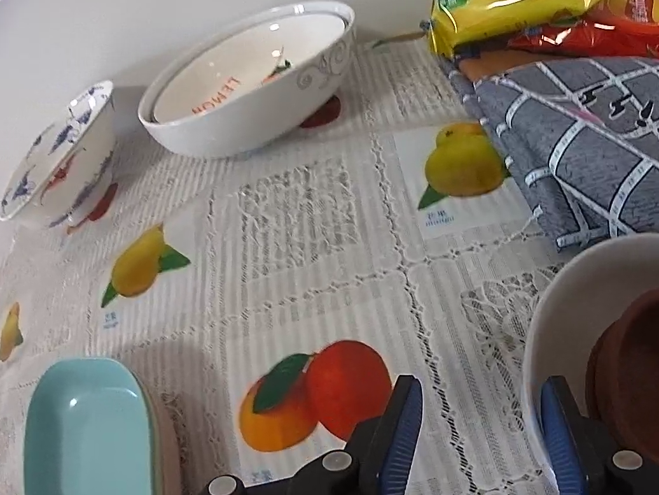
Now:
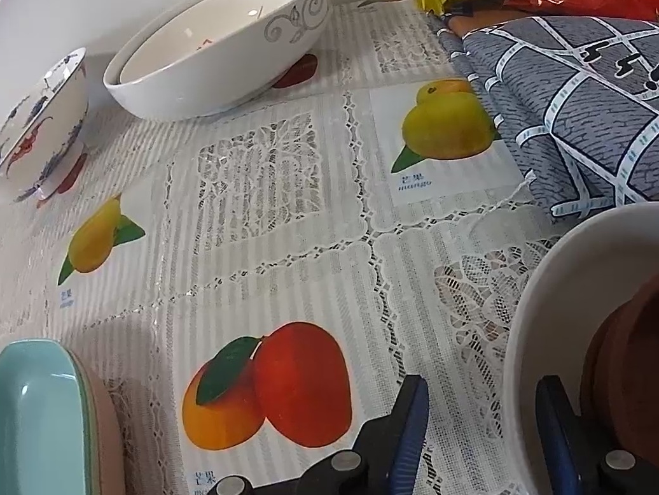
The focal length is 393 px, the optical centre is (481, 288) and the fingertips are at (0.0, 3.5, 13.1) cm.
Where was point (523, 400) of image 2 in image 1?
[536, 402]
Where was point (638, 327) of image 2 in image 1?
[627, 339]
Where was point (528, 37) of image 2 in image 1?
[532, 85]
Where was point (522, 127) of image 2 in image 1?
[530, 169]
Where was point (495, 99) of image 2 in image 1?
[506, 143]
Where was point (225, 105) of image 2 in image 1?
[258, 144]
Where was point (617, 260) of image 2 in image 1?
[610, 283]
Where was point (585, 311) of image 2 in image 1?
[587, 325]
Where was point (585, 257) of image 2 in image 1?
[584, 281]
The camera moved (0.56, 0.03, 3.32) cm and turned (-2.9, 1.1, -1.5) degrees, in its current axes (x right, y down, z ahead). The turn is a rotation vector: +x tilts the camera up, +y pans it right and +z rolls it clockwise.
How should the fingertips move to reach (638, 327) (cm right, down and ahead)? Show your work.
Match in image 1: (627, 339)
Lens distortion: small
Corrected for the turn = (627, 339) rotated by (2.9, -1.1, 1.5) degrees = (617, 322)
Shift in x = 617 - 638 = -21 px
Pixels from centre = 617 - 481 = 136 px
Depth = (focal length * move right - pixels from centre * move ahead) / shift = (393 * 0.56 - 136 * 3.32) / (-21) = (220.08 - 451.52) / (-21) = -231.44 / (-21) = 11.0 cm
Right of the camera ≈ 4.7 cm
Down from the camera ≈ 1.2 cm
From the fingertips = (right, down, depth) - fingertips = (4.7, 1.2, 11.0) - (0.0, 3.5, 13.1) = (4.7, -2.3, -2.1) cm
If I closed now, would that point be between the fingertips? no
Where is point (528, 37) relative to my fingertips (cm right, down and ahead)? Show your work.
Match in image 1: (532, 85)
Lens distortion: too large to triangulate
Depth ≈ 18.5 cm
Right of the camera ≈ 2.6 cm
Down from the camera ≈ -13.9 cm
From the fingertips = (right, down, depth) - fingertips = (2.6, -13.9, 18.5) - (0.0, 3.5, 13.1) = (2.6, -17.4, 5.4) cm
If I closed now, would that point be between the fingertips? no
